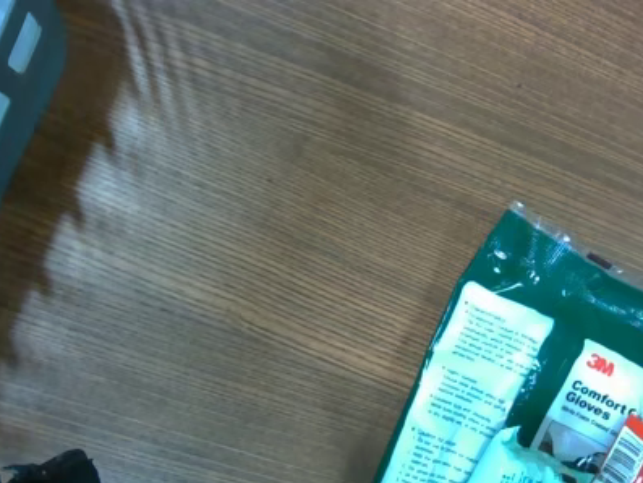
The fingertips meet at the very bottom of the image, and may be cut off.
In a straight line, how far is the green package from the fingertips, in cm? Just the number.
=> 19.6
